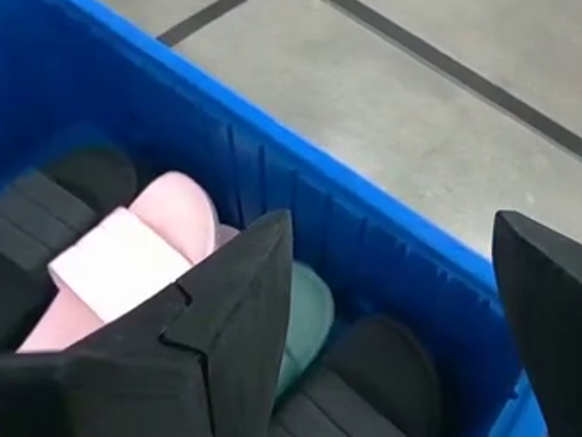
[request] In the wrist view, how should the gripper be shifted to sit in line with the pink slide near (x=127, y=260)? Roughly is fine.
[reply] Shift 19 cm left and 18 cm down.
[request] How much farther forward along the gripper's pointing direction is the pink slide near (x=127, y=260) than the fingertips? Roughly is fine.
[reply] Close to 27 cm.
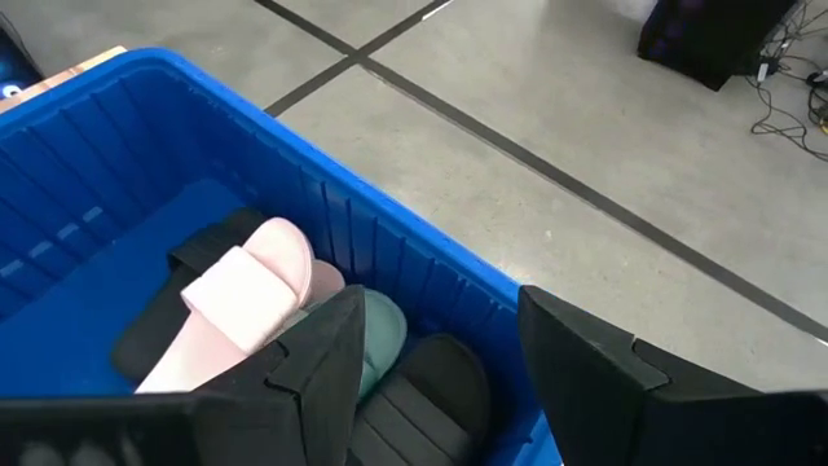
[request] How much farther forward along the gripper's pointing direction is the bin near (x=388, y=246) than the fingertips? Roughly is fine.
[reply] Close to 25 cm.
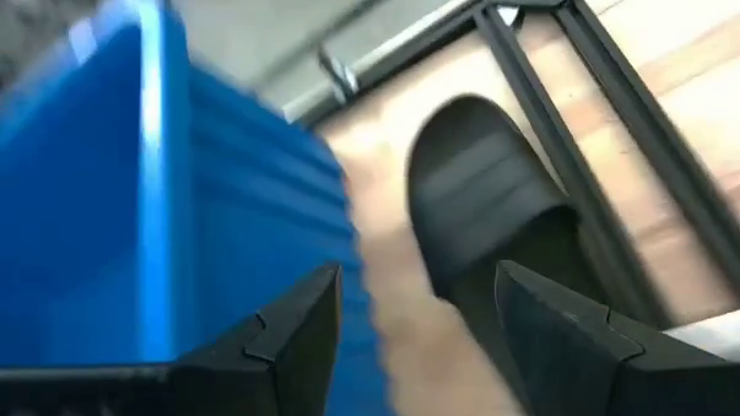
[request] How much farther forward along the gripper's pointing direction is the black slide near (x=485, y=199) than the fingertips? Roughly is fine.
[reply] Close to 15 cm.
